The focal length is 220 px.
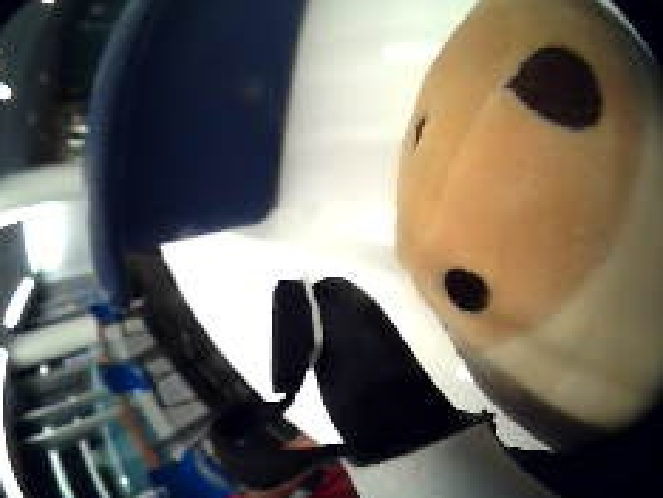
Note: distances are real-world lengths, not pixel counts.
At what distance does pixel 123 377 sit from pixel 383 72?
224.3 centimetres

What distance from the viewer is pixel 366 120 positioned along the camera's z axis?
0.365 ft

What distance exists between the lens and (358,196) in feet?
0.406

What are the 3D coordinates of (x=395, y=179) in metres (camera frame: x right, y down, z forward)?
(0.035, -0.036, 0.114)

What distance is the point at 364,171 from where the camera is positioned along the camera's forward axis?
119 mm

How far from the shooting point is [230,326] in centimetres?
20.6

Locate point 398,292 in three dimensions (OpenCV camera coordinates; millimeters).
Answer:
(38, 25, 126)

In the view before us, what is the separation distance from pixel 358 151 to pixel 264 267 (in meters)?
0.108

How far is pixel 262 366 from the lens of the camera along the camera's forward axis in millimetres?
198

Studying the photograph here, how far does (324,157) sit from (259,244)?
3.27 inches

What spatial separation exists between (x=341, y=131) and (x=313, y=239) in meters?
0.069

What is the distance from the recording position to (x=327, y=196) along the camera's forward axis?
0.132 m

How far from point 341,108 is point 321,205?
60mm

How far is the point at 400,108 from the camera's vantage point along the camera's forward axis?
102mm

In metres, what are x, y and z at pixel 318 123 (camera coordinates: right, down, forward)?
(-0.005, -0.078, 0.123)

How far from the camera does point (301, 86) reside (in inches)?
4.73

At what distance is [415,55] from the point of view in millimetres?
90

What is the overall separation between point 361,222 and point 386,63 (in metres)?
0.093
